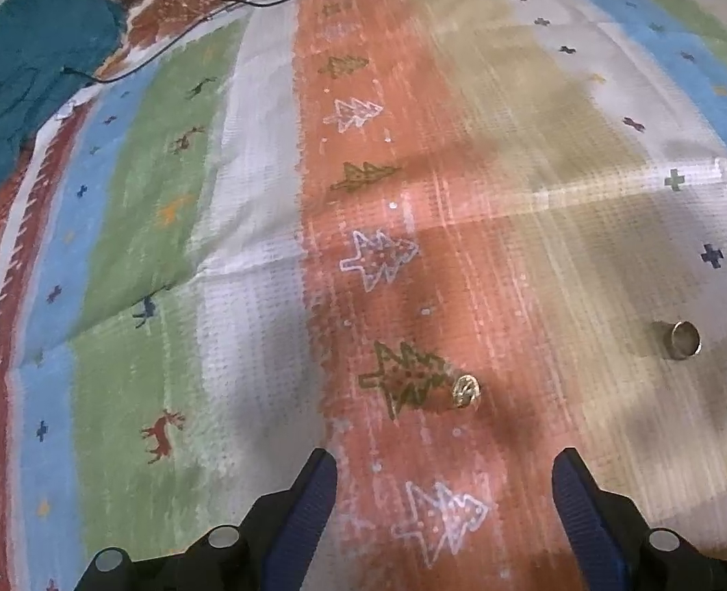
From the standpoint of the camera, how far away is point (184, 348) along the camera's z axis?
22.4 cm

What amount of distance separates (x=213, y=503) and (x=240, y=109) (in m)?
0.293

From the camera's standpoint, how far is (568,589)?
5.22 inches

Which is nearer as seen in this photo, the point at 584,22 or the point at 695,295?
the point at 695,295

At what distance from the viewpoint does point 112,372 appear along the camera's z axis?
0.761ft

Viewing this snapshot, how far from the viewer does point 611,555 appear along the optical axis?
60 mm

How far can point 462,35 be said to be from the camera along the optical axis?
1.048ft

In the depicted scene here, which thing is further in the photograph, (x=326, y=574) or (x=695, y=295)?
(x=695, y=295)

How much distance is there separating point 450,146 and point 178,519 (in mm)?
267

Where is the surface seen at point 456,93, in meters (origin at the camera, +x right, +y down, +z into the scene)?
(0.061, -0.151, 0.280)

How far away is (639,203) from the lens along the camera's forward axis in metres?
0.208

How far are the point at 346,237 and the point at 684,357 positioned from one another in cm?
19.4

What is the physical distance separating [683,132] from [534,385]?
231 mm

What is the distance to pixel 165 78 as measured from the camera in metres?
0.403

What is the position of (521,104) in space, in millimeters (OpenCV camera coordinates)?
(105, -140, 264)

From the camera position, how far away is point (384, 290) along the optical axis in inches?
8.55

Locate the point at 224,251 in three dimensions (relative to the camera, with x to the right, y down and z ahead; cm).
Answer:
(-8.5, -2.8, 24.7)

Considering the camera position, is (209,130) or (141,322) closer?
(141,322)

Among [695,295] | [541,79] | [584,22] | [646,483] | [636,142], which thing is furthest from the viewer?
[584,22]

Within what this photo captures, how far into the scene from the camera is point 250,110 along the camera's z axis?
318 millimetres

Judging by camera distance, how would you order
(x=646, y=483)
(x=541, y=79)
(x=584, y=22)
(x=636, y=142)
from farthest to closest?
1. (x=584, y=22)
2. (x=541, y=79)
3. (x=636, y=142)
4. (x=646, y=483)

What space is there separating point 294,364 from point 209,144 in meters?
0.209

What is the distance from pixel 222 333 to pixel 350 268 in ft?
0.258
